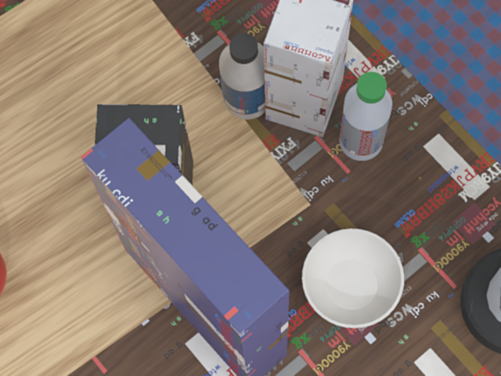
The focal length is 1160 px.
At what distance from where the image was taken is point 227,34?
4.503ft

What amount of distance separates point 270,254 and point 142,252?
19.5cm

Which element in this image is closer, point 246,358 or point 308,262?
point 246,358

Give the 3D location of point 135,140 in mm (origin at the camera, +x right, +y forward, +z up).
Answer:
(-99, 1001, 41)

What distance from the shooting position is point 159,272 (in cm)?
114.9

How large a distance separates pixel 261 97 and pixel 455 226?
259mm

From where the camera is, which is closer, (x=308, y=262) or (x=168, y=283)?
(x=168, y=283)

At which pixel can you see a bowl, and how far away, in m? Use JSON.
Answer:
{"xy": [353, 278], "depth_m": 1.273}

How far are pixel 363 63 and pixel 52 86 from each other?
1.195 ft

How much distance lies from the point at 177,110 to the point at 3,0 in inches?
13.95

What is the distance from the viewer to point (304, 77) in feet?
3.901

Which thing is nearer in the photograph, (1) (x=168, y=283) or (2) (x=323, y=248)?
(1) (x=168, y=283)

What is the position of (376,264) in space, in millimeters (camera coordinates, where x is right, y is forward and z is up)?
(137, 1273, -83)

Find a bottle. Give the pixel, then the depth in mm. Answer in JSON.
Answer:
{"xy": [365, 117], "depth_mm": 1206}

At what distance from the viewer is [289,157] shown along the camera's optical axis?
4.340 feet

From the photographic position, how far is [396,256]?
1248mm

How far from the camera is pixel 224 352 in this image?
1.173 metres

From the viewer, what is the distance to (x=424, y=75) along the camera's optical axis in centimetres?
201.5

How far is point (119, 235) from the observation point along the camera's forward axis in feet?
4.003
